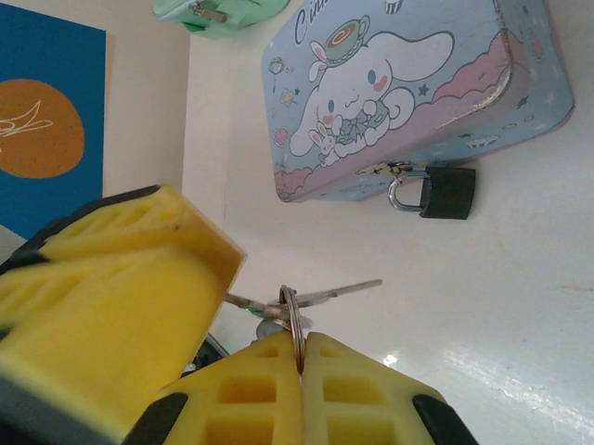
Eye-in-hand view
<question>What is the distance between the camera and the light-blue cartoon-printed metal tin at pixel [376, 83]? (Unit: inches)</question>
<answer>About 7.7 in.</answer>
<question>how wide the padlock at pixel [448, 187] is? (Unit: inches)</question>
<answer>Approximately 1.2 in.</answer>
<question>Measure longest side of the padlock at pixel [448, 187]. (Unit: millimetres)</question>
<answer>Estimated 50 mm.</answer>
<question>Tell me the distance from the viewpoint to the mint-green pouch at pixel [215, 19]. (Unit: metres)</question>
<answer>It's about 0.418 m away.</answer>
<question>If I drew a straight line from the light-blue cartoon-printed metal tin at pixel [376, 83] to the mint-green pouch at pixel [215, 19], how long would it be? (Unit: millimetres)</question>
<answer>Best guess: 307 mm.</answer>
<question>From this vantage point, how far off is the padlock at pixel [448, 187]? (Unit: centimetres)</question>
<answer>Depth: 21.7 cm.</answer>
